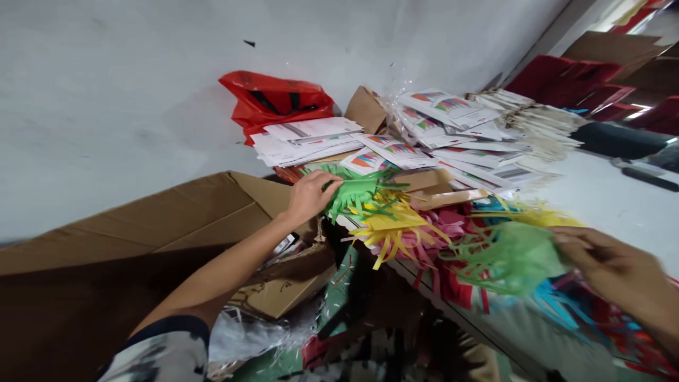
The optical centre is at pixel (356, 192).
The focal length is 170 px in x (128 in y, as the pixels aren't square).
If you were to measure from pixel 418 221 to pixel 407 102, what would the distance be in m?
0.47

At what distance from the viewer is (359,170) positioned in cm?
50.9

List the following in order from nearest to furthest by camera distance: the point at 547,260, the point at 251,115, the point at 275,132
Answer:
the point at 547,260 → the point at 251,115 → the point at 275,132

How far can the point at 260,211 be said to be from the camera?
30.09 inches

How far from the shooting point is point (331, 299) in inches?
37.50

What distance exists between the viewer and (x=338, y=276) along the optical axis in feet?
3.37

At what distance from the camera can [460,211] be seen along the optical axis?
0.44m

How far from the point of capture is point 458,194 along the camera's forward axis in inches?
14.97

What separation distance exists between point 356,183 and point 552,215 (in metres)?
0.43

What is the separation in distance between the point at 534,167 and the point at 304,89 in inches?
28.86

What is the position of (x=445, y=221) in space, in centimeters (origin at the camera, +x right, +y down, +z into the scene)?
(21.0, 9.2, 39.4)

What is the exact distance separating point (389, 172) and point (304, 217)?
0.29 meters

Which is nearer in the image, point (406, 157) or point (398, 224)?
point (398, 224)

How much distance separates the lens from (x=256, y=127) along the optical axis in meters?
0.51

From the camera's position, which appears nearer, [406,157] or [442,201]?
[442,201]

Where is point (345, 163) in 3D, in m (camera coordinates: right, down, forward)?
(-0.035, -0.120, 0.531)

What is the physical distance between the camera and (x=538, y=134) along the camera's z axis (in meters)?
0.63

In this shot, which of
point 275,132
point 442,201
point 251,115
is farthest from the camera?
point 275,132

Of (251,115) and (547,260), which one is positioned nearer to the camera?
(547,260)

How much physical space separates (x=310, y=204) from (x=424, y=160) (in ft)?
1.23

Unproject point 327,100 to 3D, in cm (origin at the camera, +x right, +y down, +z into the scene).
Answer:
(-11.2, -45.5, 62.7)

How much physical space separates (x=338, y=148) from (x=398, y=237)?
40.0 centimetres

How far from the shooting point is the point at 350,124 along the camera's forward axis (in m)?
0.61
